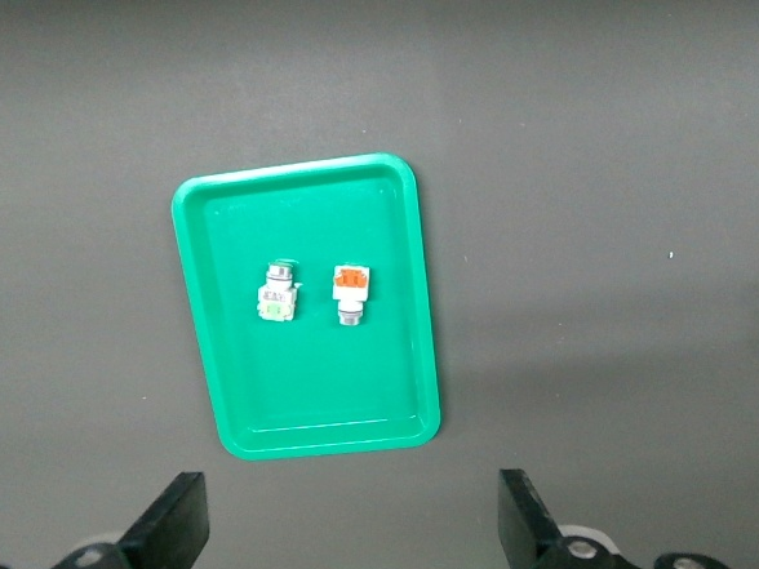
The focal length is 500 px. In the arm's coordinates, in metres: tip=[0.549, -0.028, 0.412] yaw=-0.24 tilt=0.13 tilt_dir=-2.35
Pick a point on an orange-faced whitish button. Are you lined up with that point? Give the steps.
Orange-faced whitish button: pixel (350, 292)
Spot straight below the gripper: (400, 298)
Gap right in the picture ≈ -0.054 m
Gap up in the picture ≈ 0.011 m
Picture right, in the arm's axes = (cos(yaw), sin(yaw)) = (cos(-0.24), sin(-0.24)) = (0.971, -0.238)
Picture up, in the arm's axes = (-sin(yaw), cos(yaw)) = (0.238, 0.971)
Move = gap right · picture right + gap up · picture up = -0.054 · (0.971, -0.238) + 0.011 · (0.238, 0.971) = (-0.050, 0.024) m
Target = tip + move = (0.549, -0.028) + (-0.050, 0.024) = (0.499, -0.004) m
Length of the move = √((-0.050)² + 0.024²) = 0.055 m
Lined up (within 0.02 m)? 0.055 ≥ 0.02, so no
